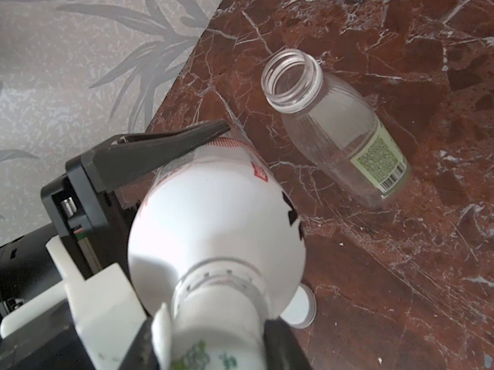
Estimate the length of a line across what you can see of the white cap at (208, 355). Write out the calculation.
True size: about 2.2 cm
Edge pixels: (172, 354), (265, 357)
Size in pixels = sqrt((265 - 172)^2 + (357 - 354)^2) = 93 px
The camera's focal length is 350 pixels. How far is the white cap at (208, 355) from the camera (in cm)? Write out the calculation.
Distance from the camera = focal length * true size / size in pixels = 350 * 2.2 / 93 = 8.3 cm
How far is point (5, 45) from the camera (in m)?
0.583
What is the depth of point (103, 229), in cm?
17.5
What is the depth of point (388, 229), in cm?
33.9
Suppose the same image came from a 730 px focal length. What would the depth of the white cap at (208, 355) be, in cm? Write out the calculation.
Distance from the camera = focal length * true size / size in pixels = 730 * 2.2 / 93 = 17.3 cm
